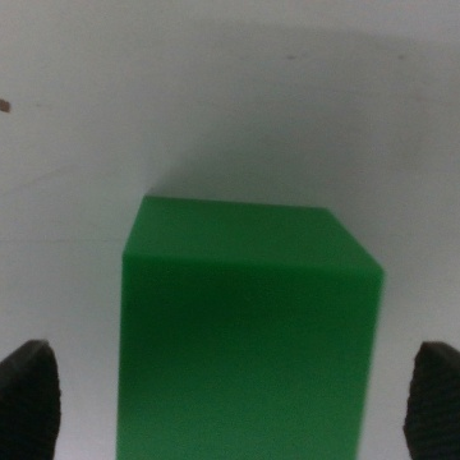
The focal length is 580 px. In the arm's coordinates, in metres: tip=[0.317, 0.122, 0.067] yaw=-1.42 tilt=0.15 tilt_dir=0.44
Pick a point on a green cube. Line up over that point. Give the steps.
Green cube: at (248, 326)
Where the gripper would land: (235, 377)
Gap right in the image ~ 0.003 m
Gap up in the image ~ 0.012 m
Image right, in the arm's axes = (cos(yaw), sin(yaw)) = (cos(-1.42), sin(-1.42)) = (0.150, -0.989)
Image up, in the arm's axes = (-sin(yaw), cos(yaw)) = (0.989, 0.150)
Move = gap right * image right + gap up * image up = 0.003 * (0.150, -0.989) + 0.012 * (0.989, 0.150) = (0.012, -0.001) m
New position = tip + move = (0.317, 0.122) + (0.012, -0.001) = (0.329, 0.121) m
Length of the move = sqrt(0.012**2 + (-0.001)**2) = 0.012 m
Lined up before moving (within 0.02 m)? 0.012 < 0.02, so yes
